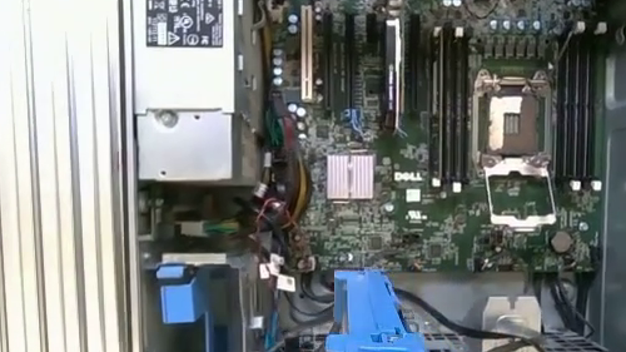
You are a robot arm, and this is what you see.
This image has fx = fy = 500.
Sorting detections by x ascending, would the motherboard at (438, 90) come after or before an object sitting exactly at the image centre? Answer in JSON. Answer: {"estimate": "after"}
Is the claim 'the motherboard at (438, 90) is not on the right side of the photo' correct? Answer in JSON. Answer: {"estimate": "no"}
